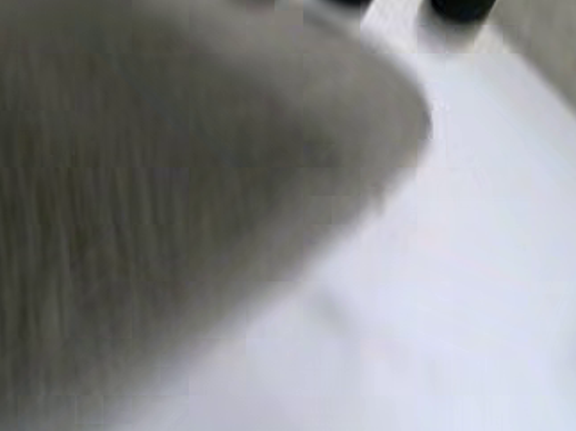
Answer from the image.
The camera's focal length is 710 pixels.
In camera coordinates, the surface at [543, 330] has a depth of 30 cm.
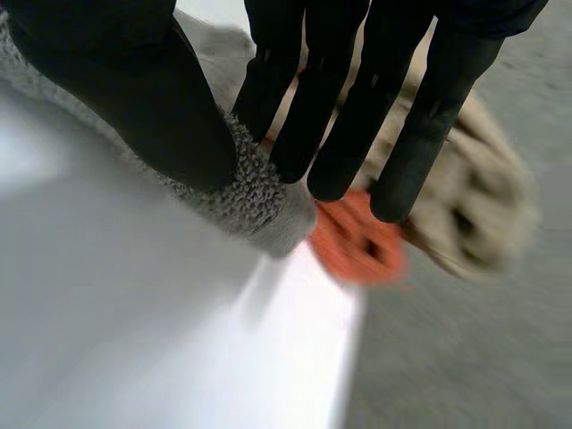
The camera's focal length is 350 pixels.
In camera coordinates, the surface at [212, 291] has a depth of 17 cm.
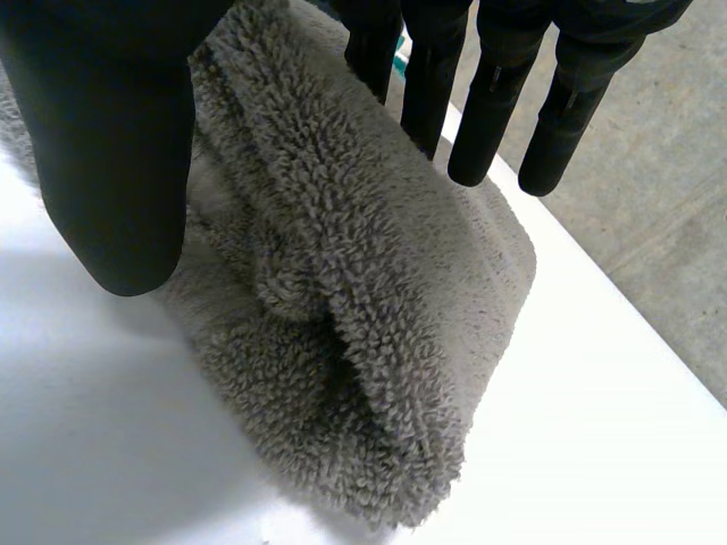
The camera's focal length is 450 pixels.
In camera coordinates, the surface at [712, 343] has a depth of 53 cm.
